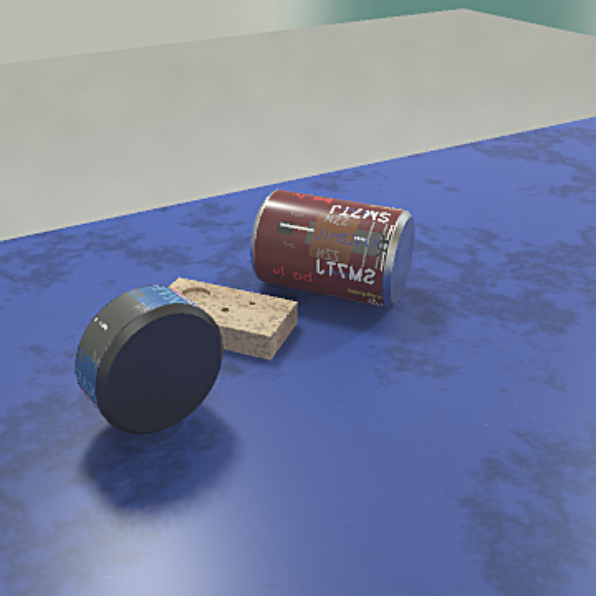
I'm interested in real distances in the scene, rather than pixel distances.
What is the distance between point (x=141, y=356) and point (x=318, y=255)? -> Around 19.3 cm
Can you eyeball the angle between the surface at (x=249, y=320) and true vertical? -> Around 90 deg
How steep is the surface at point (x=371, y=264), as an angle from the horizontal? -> Around 74 deg
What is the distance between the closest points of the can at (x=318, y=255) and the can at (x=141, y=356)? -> Around 12.3 cm
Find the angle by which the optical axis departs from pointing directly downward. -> Around 61 deg
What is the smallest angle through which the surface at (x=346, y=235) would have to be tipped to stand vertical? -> Around 42 deg
